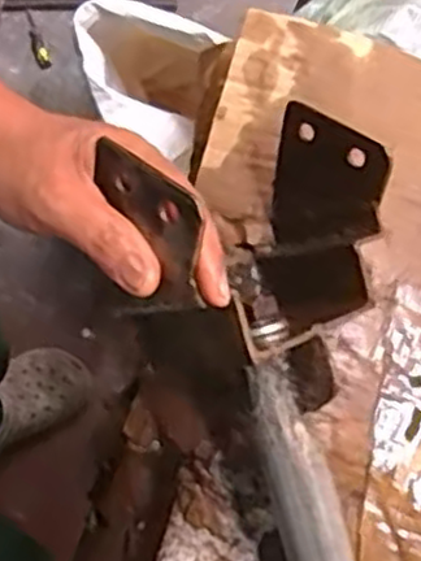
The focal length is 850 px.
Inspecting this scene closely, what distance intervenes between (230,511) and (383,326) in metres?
0.131

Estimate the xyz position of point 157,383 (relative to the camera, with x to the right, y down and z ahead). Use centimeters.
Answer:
(-3.1, 5.7, 49.6)

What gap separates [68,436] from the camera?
133.4 cm

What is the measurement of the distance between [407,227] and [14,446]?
3.091 feet

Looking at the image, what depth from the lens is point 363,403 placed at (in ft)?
1.601

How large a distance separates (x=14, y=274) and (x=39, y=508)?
380 millimetres

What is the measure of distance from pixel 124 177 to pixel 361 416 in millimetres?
200

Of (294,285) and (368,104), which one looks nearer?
(294,285)

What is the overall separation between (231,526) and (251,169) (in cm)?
19.9

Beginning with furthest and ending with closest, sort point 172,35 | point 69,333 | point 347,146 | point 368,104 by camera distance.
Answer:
point 69,333 → point 172,35 → point 368,104 → point 347,146

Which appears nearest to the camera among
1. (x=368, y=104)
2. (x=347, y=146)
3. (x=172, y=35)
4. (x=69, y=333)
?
(x=347, y=146)

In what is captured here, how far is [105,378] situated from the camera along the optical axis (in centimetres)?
138.0

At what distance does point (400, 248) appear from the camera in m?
0.516

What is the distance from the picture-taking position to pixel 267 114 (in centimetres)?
52.1

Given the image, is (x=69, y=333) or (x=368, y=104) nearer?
(x=368, y=104)

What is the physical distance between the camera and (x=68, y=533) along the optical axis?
127.3cm

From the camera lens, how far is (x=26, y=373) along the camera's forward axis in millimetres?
1372

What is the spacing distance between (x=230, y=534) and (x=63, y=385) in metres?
0.928

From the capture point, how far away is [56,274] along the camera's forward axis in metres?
1.449

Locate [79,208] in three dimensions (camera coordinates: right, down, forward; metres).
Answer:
(-0.058, -0.032, 0.375)

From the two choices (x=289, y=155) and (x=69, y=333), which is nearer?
(x=289, y=155)

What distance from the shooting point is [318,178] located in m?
0.477

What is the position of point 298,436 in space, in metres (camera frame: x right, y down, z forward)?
(0.041, 0.073, 0.432)
